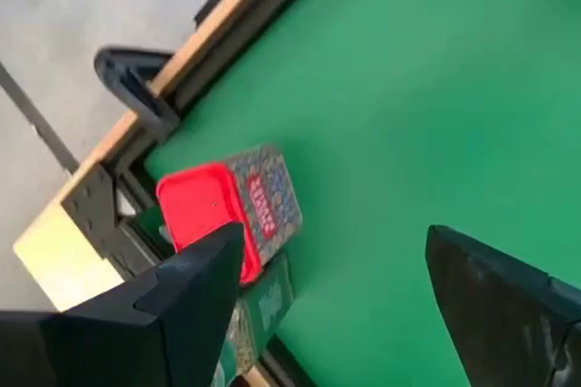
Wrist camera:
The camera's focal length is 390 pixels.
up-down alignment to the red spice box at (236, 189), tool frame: Down: 26 millimetres.
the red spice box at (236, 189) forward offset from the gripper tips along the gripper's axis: 106 millimetres.
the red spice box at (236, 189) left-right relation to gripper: Left.
